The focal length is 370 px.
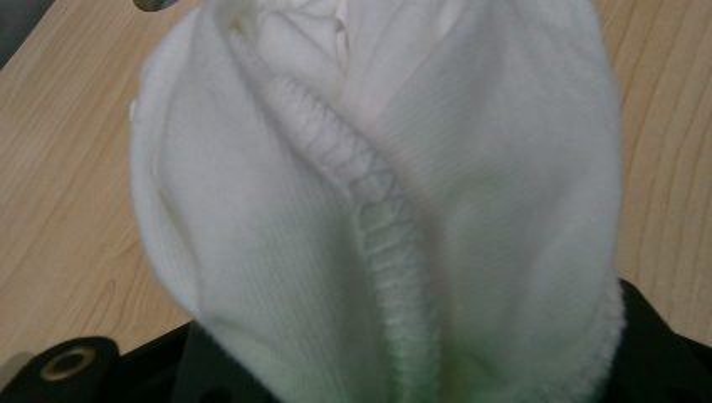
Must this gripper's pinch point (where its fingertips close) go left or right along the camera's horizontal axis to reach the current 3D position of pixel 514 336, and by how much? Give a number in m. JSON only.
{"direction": "right", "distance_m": 0.017}

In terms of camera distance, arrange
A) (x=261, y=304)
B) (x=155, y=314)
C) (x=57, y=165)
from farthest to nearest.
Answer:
(x=57, y=165) → (x=155, y=314) → (x=261, y=304)

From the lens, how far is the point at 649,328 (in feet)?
0.214

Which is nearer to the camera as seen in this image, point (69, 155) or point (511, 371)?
point (511, 371)

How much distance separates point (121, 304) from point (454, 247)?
0.168 metres

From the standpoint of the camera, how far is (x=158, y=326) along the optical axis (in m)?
0.158

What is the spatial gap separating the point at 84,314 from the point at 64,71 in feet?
0.518

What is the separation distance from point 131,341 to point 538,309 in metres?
0.168

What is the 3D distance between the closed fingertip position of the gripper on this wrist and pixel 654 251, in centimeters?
9.0

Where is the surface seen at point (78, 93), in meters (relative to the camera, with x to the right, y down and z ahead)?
(-0.168, -0.066, 0.218)

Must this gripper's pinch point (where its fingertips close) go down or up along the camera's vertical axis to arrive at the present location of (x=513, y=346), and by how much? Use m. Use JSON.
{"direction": "down", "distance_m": 0.017}

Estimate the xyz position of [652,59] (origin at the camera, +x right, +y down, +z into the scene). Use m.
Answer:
(0.113, -0.054, 0.138)

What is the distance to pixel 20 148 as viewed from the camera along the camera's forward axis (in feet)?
0.711

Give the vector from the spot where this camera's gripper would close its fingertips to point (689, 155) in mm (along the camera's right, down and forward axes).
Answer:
(106, -24, 12)

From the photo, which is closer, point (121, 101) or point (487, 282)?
point (487, 282)

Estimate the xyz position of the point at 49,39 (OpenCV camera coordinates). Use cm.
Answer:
(-20.5, -10.8, 24.2)

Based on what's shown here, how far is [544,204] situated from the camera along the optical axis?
0.203 feet

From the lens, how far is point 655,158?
0.128m

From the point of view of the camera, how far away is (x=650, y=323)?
6.6cm

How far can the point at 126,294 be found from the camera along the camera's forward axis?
0.549 ft

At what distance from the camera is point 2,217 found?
7.99 inches

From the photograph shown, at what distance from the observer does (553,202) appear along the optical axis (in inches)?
2.45

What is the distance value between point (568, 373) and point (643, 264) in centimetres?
8.4

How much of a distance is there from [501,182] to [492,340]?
0.087 feet

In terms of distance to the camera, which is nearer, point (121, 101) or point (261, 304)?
point (261, 304)

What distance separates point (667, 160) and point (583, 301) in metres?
0.102

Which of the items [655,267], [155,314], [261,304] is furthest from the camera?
[155,314]
